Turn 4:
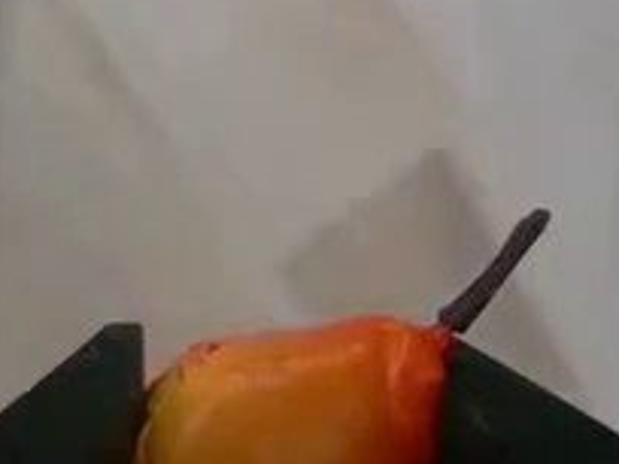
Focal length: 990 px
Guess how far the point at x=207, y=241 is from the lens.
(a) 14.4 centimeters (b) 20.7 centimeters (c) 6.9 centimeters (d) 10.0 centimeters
a
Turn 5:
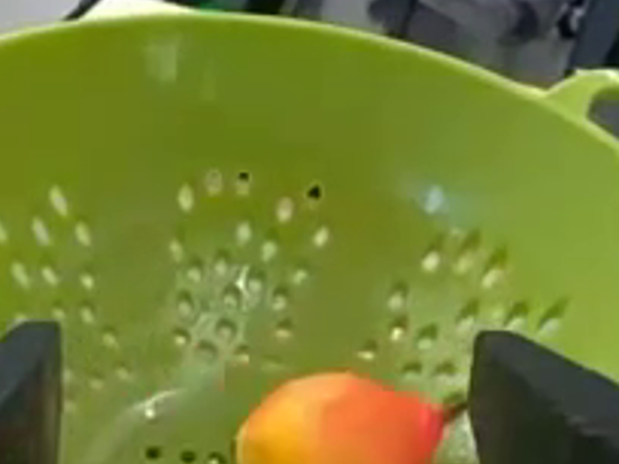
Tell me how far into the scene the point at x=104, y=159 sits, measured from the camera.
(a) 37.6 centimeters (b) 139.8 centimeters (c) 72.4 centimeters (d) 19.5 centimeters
d
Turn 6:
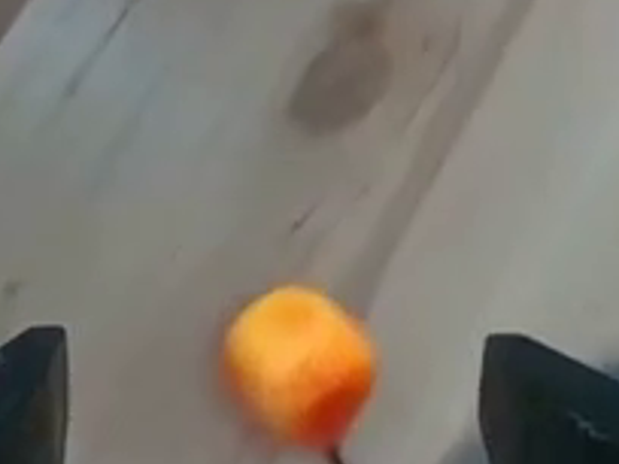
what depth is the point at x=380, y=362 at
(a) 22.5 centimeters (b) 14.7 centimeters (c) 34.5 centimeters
a
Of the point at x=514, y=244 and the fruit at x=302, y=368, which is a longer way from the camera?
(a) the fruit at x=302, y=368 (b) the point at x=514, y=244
b
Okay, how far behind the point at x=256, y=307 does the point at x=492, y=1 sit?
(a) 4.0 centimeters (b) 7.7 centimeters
a
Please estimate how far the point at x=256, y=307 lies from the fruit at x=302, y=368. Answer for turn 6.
1.8 centimeters.
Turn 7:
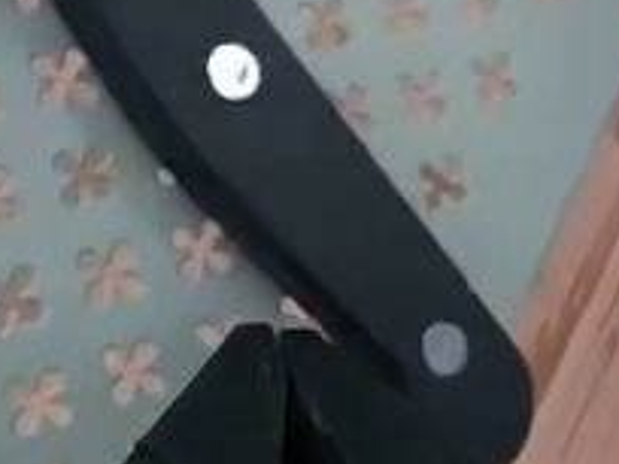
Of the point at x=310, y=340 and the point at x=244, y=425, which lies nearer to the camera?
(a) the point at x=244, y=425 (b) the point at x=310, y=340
a
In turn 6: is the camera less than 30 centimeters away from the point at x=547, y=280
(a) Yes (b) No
a
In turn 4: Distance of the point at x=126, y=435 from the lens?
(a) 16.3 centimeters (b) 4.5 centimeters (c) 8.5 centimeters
c
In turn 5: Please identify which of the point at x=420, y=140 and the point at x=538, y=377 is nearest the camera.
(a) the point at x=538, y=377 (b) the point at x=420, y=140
a
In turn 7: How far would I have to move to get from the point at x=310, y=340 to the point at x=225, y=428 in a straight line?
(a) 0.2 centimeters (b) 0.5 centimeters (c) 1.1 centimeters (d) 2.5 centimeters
d
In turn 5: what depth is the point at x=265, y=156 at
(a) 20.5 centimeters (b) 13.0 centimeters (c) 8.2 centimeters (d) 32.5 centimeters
a
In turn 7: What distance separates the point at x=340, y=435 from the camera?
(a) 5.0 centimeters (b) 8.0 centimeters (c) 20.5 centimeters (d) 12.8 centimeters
b
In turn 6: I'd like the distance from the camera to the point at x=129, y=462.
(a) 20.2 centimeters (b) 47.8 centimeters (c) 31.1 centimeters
a
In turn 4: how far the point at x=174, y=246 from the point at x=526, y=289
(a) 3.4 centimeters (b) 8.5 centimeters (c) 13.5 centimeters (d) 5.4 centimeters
d
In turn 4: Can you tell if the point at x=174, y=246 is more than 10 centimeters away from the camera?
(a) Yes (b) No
a
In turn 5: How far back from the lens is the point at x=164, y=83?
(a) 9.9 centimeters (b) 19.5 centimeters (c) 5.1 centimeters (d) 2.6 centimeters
b
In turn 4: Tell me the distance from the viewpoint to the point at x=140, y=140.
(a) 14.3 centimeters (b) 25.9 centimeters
a
